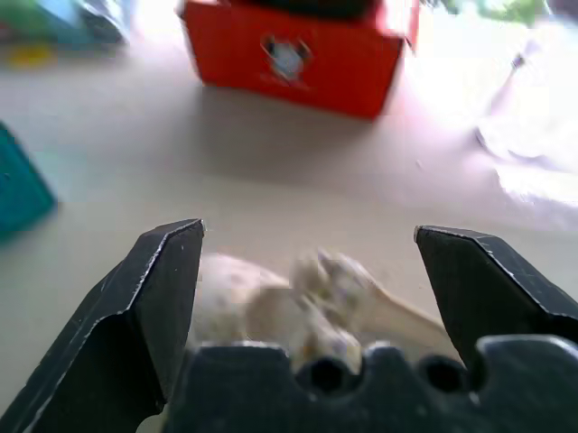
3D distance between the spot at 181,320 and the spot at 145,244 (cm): 1.8
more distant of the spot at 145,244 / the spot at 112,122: spot at 112,122
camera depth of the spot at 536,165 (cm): 32.1
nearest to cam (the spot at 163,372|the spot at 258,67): spot at 163,372
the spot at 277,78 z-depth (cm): 34.4
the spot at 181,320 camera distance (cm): 7.7
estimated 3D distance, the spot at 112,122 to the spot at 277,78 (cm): 16.1
